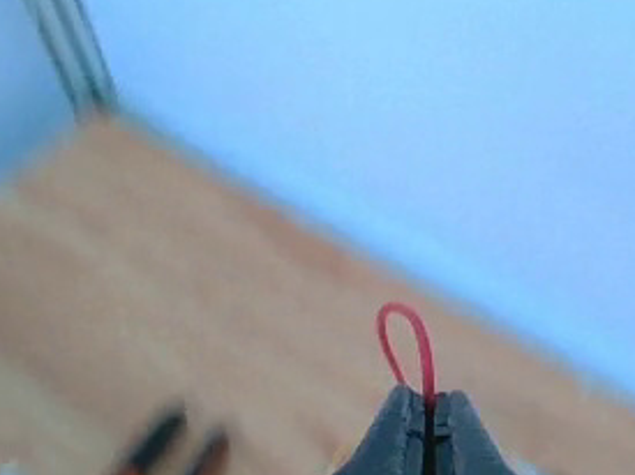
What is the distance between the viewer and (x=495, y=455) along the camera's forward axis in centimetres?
10.8

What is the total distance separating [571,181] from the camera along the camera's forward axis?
19.82 inches

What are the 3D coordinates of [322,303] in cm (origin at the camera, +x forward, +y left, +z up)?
(65.0, -0.5, -4.8)

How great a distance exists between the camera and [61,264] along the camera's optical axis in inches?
27.75

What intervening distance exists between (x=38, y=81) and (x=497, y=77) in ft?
1.501

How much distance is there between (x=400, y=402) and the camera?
13.3 cm

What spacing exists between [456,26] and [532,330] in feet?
0.761

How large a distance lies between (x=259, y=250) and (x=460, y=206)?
169mm

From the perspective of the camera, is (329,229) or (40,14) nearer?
(329,229)

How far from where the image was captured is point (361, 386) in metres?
0.602

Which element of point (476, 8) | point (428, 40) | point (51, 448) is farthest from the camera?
point (51, 448)

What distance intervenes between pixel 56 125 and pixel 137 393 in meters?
0.314

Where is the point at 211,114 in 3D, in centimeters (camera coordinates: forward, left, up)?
(74.6, 8.3, 9.8)

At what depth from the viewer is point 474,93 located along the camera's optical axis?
0.512m

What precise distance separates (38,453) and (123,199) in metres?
0.220

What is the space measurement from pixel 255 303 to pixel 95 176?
194 millimetres

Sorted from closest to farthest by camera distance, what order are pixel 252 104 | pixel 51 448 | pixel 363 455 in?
pixel 363 455 < pixel 51 448 < pixel 252 104

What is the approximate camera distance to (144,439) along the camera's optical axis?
22.62 inches

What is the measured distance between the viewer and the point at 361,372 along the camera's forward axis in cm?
60.9

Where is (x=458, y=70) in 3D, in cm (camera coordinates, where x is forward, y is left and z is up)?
(50.9, -8.1, 9.4)

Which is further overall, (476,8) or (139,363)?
(139,363)

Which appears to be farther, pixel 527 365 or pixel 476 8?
pixel 527 365

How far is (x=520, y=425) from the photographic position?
0.568 meters
